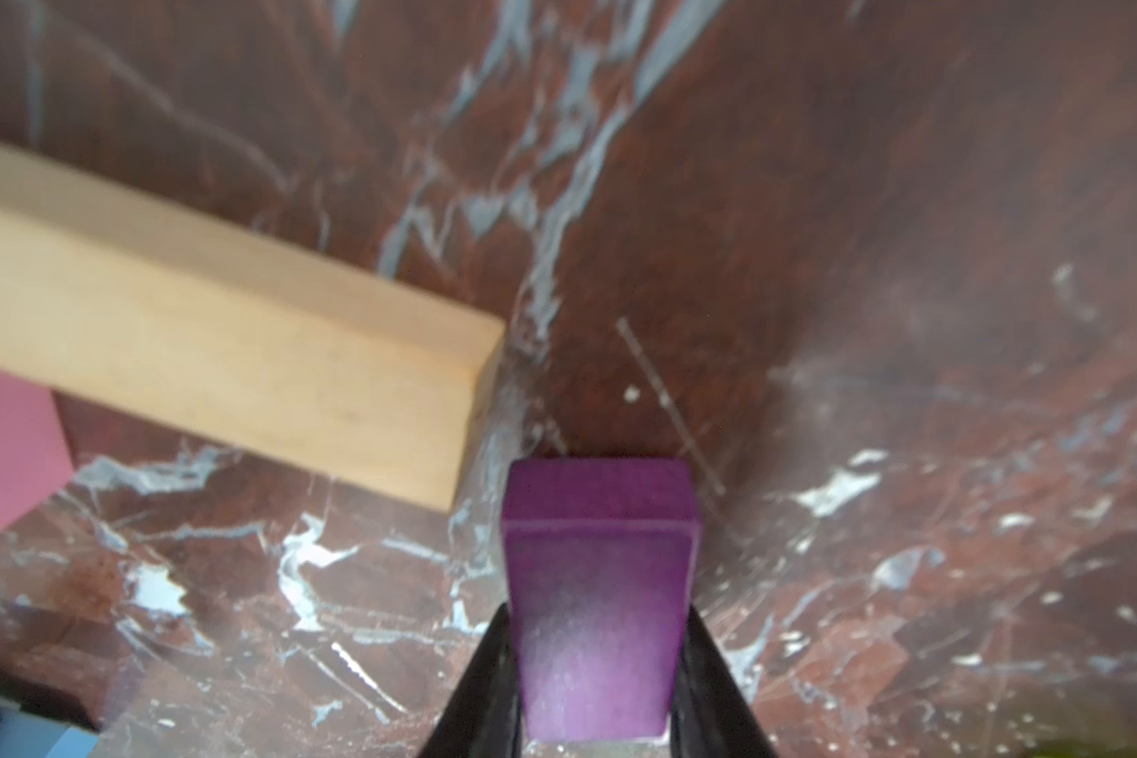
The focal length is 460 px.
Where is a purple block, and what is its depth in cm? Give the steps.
Location: (601, 526)
Endpoints: (510, 599), (688, 599)
Span in the image = 688 − 510 = 178 px
Physical span ≈ 2.7 cm
Depth = focal length × physical span ÷ span in the image = 460 × 2.7 ÷ 178 = 7.0 cm
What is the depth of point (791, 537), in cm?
8.2
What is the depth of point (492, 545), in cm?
9.2
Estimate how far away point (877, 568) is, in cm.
8.4
